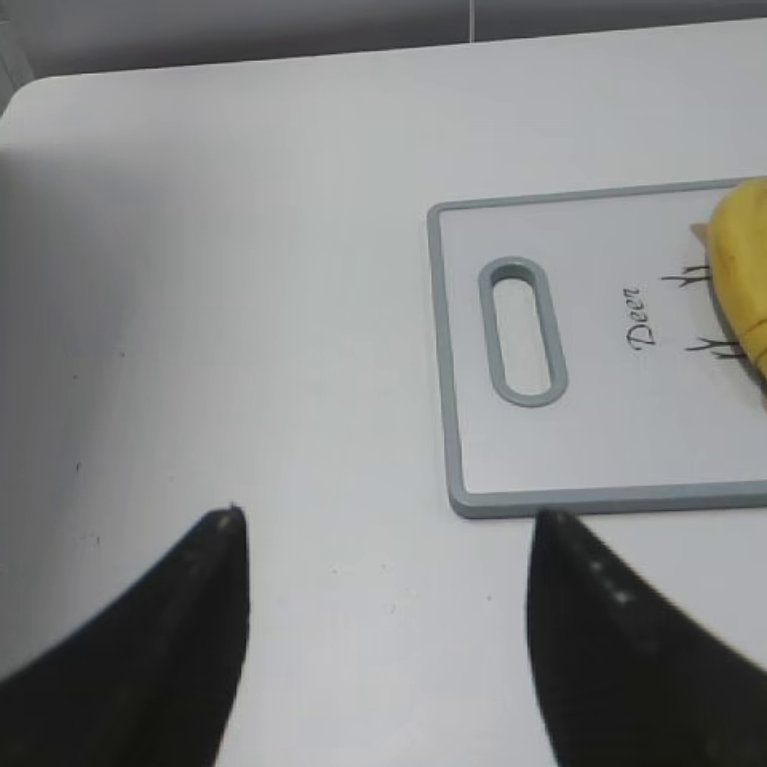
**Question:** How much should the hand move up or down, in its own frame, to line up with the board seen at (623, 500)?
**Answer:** down: 12.1cm

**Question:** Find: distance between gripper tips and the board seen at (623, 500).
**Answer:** approximately 27.9cm

